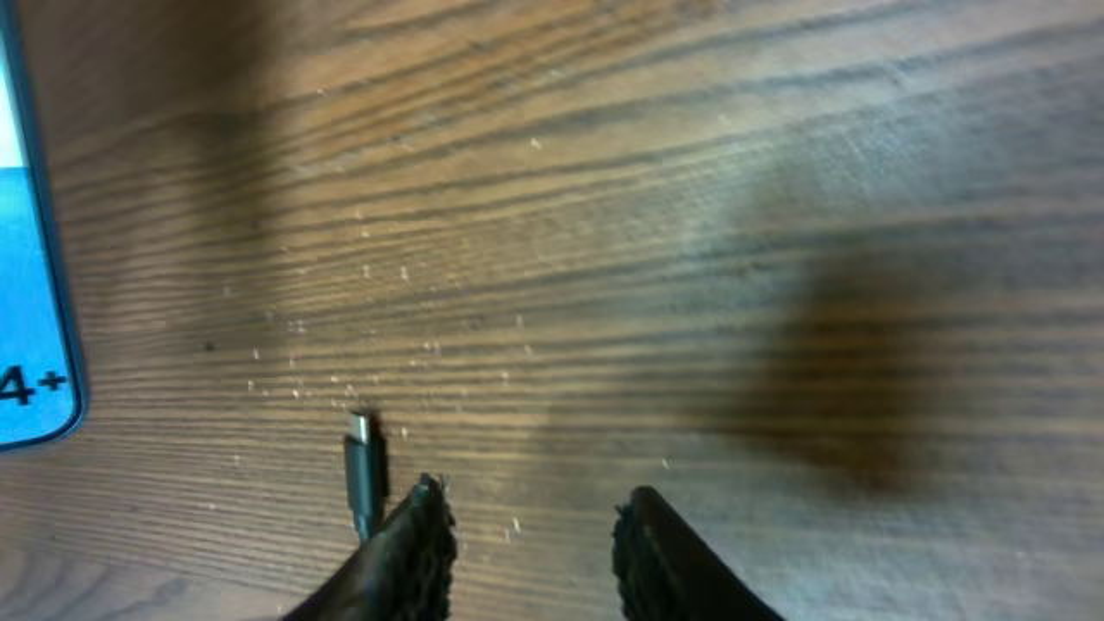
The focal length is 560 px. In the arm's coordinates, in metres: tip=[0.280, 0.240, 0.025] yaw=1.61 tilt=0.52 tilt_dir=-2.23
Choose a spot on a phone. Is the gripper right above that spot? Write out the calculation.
Phone: pixel (43, 394)
Spot straight below the gripper: (609, 448)
Gap right in the picture ≈ -0.106 m
Gap up in the picture ≈ 0.014 m
Picture right, in the arm's axes = (cos(yaw), sin(yaw)) = (cos(1.61), sin(1.61)) = (-0.039, 0.999)
Picture up, in the arm's axes = (-sin(yaw), cos(yaw)) = (-0.999, -0.039)
Move = gap right × picture right + gap up × picture up = -0.106 × (-0.039, 0.999) + 0.014 × (-0.999, -0.039) = (-0.010, -0.106) m
New position = tip + move = (0.280, 0.240) + (-0.010, -0.106) = (0.270, 0.134) m
Length of the move = √((-0.010)² + (-0.106)²) = 0.106 m
Lined up (within 0.02 m)? 0.106 ≥ 0.02, so no
